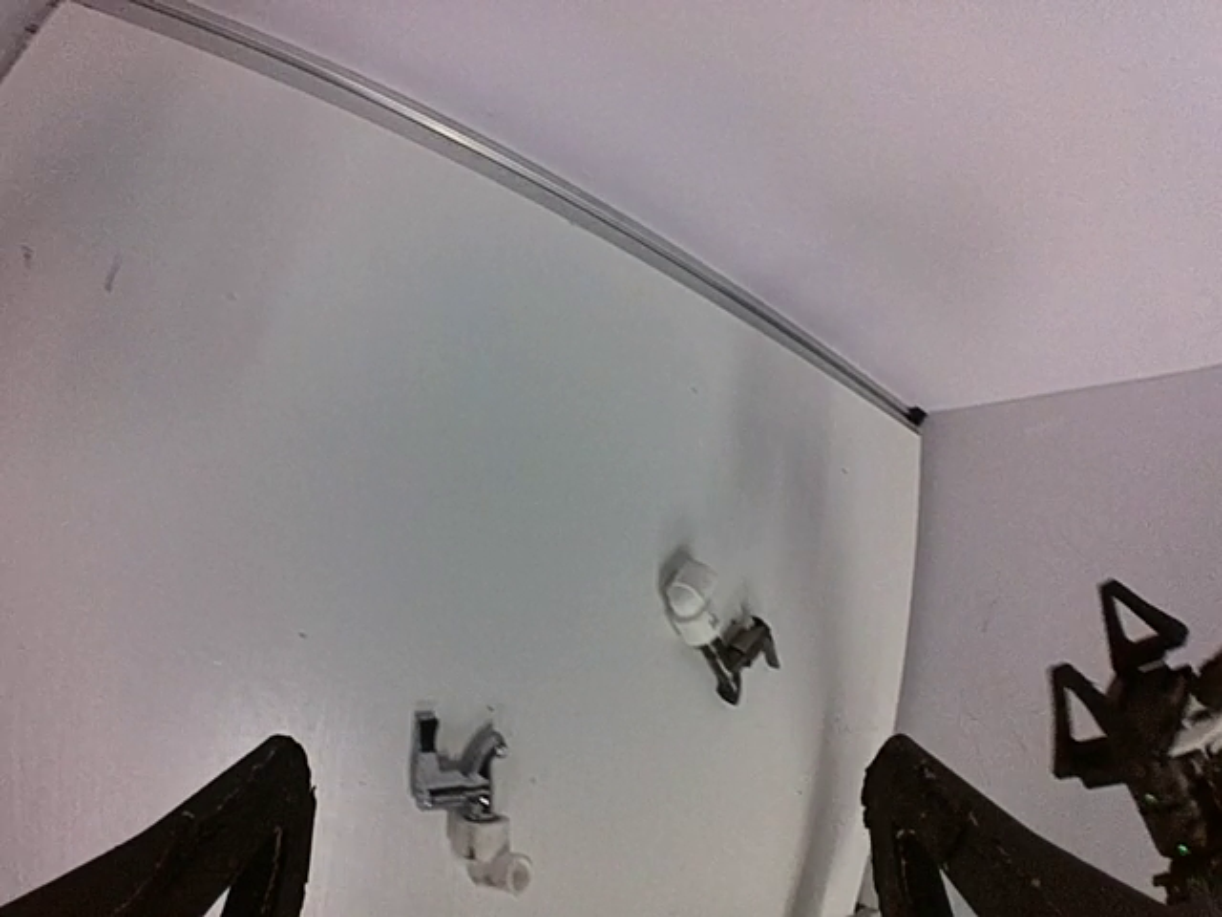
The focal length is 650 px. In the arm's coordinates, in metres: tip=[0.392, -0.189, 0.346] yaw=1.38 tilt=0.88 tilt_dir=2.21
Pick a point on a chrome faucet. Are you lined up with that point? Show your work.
Chrome faucet: pixel (453, 767)
Going straight down, the gripper lands at: (247, 602)
Offset right in the image ≈ 0.140 m
Offset up in the image ≈ -0.119 m
Image right, in the arm's axes = (cos(yaw), sin(yaw)) = (cos(1.38), sin(1.38)) = (0.190, 0.982)
Image up, in the arm's axes = (-sin(yaw), cos(yaw)) = (-0.982, 0.190)
Move = offset right × image right + offset up × image up = 0.140 × (0.190, 0.982) + (-0.119) × (-0.982, 0.190) = (0.143, 0.115) m
New position = tip + move = (0.392, -0.189) + (0.143, 0.115) = (0.535, -0.074) m
Distance to move = √(0.143² + 0.115²) = 0.184 m
Lined up (within 0.02 m)? 0.184 ≥ 0.02, so no
